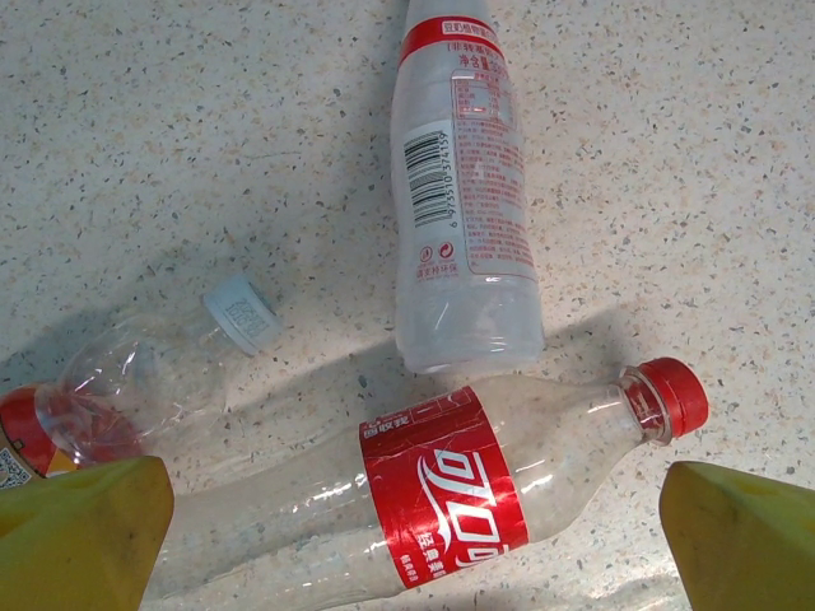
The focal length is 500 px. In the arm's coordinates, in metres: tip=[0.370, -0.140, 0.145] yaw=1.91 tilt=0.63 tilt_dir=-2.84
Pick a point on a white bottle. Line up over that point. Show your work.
White bottle: pixel (467, 299)
Where the gripper would land: (410, 441)
Error right in the picture ~ 0.020 m
Error up in the picture ~ 0.047 m
Picture right, in the arm's axes = (cos(yaw), sin(yaw)) = (cos(1.91), sin(1.91)) = (-0.333, 0.943)
Picture up, in the arm's axes = (-sin(yaw), cos(yaw)) = (-0.943, -0.333)
Move = error right * picture right + error up * picture up = 0.020 * (-0.333, 0.943) + 0.047 * (-0.943, -0.333) = (-0.051, 0.003) m
New position = tip + move = (0.370, -0.140) + (-0.051, 0.003) = (0.319, -0.137) m
Distance to move = sqrt((-0.051)**2 + 0.003**2) = 0.051 m
Lined up already (within 0.02 m)? 0.051 >= 0.02, so no
